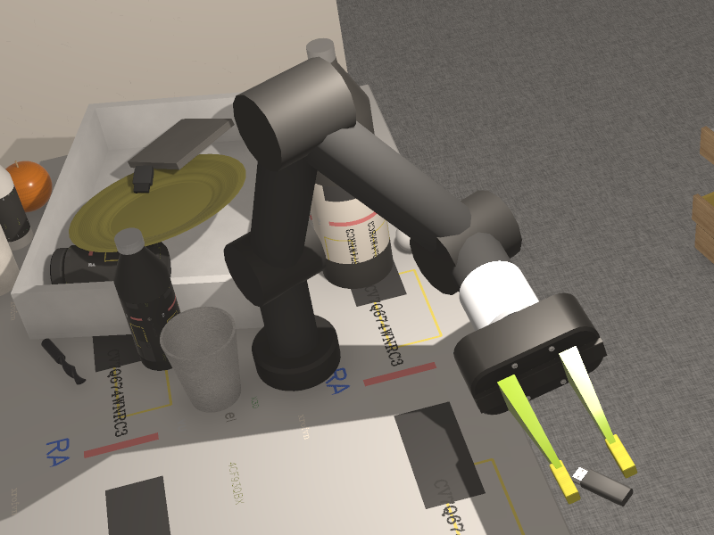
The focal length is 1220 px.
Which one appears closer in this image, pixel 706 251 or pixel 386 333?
pixel 386 333

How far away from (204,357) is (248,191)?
0.417 m

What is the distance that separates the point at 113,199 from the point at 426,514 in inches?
24.98

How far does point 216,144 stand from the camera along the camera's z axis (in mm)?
1741

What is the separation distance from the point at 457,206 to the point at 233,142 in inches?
26.01

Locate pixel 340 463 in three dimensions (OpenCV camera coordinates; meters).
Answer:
(-0.017, 0.203, 1.267)

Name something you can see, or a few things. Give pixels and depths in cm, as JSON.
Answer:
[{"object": "plug", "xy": [602, 486], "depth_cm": 93.9}]

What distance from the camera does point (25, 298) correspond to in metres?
1.433

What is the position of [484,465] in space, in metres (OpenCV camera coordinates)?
(0.129, 0.201, 1.240)

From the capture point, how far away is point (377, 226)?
1.427m

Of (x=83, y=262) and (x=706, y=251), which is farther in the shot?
(x=706, y=251)

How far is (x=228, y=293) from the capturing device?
1.408m

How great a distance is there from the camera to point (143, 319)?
4.444ft

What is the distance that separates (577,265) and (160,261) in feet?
4.912

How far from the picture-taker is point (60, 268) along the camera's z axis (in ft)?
4.856

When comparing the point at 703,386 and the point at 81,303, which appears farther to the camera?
the point at 703,386

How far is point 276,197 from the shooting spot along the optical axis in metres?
1.138

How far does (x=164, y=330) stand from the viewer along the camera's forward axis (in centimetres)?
131.7
